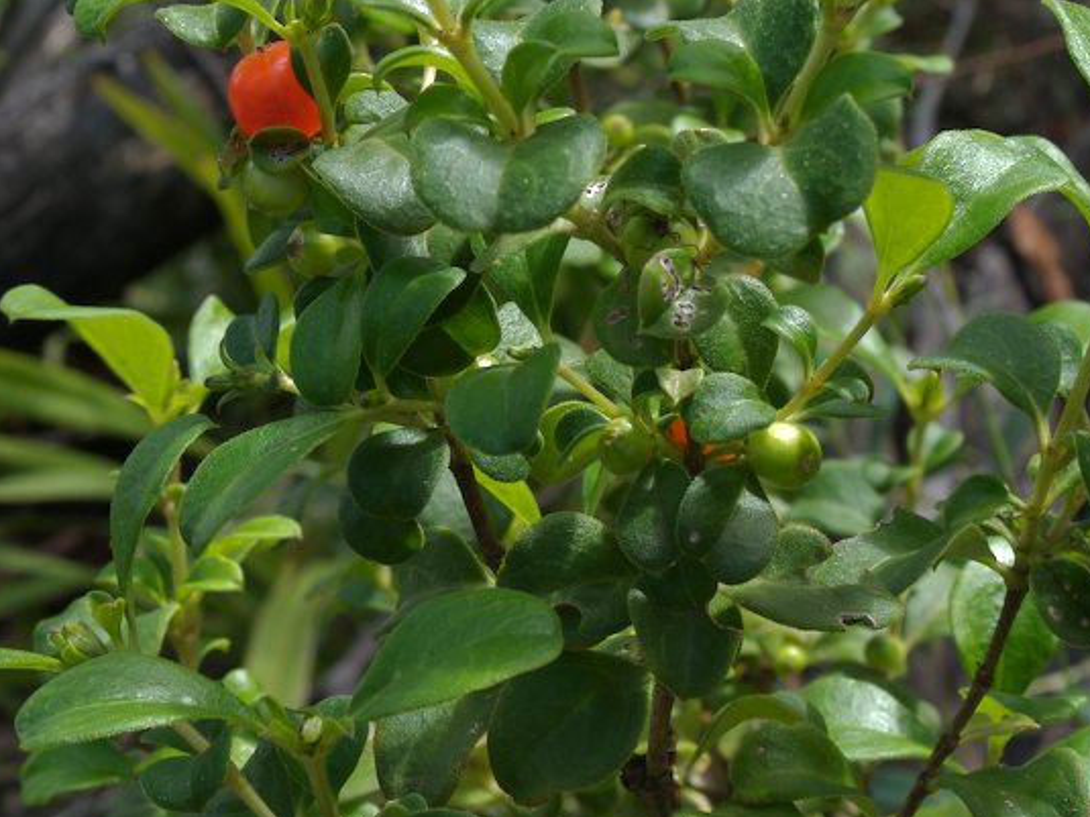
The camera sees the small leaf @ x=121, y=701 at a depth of two hundred eighty-two millimetres.
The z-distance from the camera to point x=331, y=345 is two hundred eighty-seven millimetres.
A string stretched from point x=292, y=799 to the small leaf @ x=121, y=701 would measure thirty-three millimetres.
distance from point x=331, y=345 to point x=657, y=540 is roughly thirty-six millimetres
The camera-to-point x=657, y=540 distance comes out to two hundred eighty-seven millimetres.
